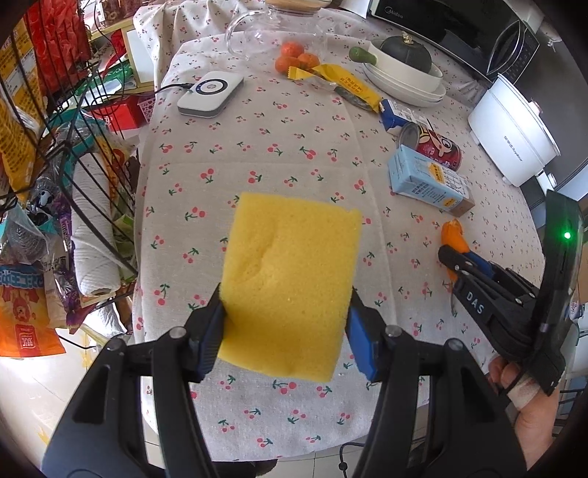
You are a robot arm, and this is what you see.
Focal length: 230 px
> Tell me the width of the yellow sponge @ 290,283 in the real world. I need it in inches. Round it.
Somewhere near 2 in.
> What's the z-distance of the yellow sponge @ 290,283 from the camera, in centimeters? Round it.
The camera is 10 cm from the yellow sponge @ 290,283.
